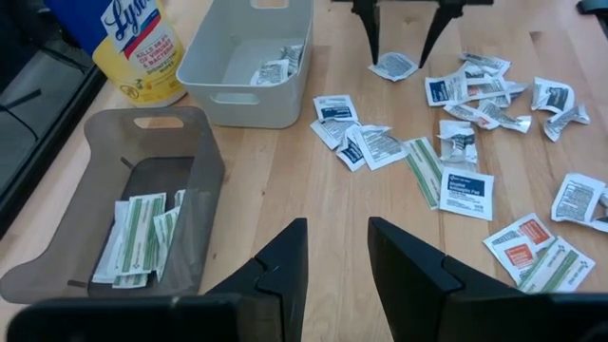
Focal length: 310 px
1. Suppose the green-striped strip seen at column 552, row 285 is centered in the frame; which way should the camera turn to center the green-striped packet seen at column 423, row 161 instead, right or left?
left
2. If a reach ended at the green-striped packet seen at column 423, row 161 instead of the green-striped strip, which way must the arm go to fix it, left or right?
right
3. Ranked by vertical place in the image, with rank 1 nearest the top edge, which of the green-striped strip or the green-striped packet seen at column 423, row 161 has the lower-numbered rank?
the green-striped packet
